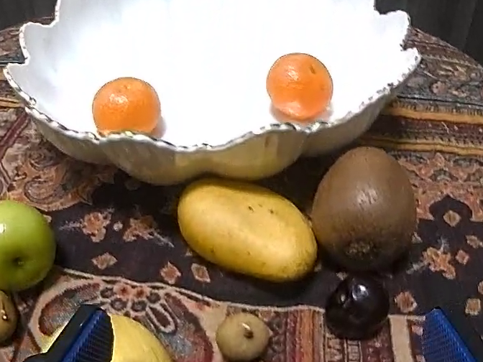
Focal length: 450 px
### Hooking the kiwi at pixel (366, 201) and towing it leftward across the picture would take it which way, toward the centre or away from the centre?
toward the centre

### A puck slides from the kiwi horizontally toward the right border of the image. Will it go over the image's central vertical line?
no

